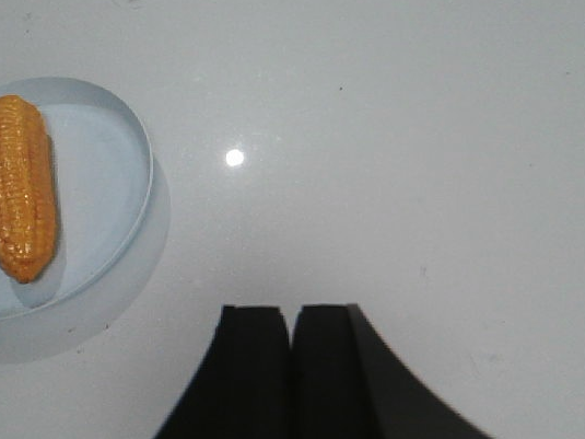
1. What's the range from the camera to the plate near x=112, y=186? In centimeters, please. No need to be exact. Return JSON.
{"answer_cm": 38}
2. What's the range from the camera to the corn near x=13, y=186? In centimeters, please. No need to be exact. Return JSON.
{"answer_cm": 34}
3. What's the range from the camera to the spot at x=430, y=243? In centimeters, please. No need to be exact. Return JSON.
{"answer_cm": 35}
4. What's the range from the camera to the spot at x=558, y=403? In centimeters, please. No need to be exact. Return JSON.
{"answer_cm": 31}
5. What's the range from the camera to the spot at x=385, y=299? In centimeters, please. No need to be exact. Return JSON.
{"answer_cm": 33}
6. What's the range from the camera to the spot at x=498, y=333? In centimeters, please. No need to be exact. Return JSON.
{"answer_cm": 32}
